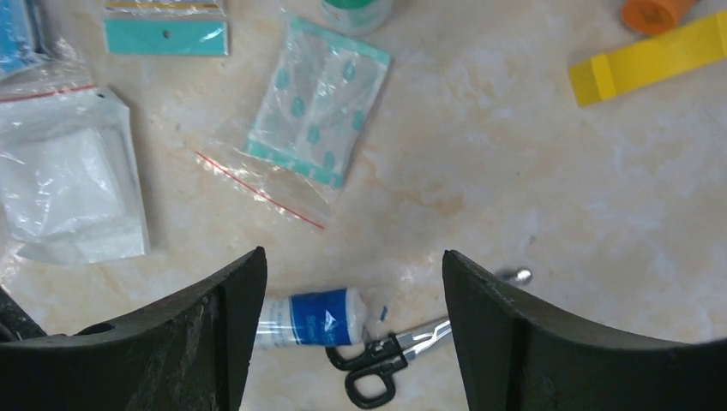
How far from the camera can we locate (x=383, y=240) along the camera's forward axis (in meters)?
0.244

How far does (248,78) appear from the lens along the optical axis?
0.235m

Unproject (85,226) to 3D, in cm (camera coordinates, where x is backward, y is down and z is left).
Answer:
(-24.2, 1.2, 18.4)

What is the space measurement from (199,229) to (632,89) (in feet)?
0.931

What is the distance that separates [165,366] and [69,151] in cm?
23.7

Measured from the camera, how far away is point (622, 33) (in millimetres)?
220

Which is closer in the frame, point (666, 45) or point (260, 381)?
point (666, 45)

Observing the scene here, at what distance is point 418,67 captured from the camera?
0.752 ft

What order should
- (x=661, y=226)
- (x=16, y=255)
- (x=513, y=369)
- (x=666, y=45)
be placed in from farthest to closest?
(x=16, y=255) → (x=661, y=226) → (x=666, y=45) → (x=513, y=369)

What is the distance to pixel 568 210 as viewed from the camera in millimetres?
235

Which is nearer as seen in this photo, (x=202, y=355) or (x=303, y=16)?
(x=202, y=355)

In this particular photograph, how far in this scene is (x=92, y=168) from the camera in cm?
23.5

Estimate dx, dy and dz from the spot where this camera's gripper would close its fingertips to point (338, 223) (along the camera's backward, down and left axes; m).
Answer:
(-0.095, -0.011, 0.013)

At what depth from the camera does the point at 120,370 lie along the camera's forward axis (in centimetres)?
5.8

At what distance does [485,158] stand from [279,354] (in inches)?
7.55

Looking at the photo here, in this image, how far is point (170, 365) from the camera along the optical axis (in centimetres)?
7.3

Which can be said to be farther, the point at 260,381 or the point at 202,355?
the point at 260,381

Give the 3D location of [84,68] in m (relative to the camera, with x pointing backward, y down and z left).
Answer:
(-0.240, -0.091, 0.183)

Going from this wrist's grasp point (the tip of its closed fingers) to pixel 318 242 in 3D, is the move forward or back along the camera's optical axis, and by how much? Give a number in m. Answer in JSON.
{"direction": "forward", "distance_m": 0.098}

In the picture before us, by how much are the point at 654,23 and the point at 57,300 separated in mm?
418

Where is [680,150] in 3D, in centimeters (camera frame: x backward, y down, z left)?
(-22.7, -3.6, -19.6)

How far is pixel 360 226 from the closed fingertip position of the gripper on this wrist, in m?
0.095

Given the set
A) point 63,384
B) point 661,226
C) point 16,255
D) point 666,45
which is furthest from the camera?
point 16,255

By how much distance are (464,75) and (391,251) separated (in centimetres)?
12.0

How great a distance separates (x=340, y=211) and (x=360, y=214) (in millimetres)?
13

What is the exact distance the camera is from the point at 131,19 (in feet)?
0.766

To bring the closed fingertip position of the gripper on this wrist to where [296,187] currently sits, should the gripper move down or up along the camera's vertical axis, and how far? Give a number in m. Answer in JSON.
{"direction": "up", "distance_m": 0.034}
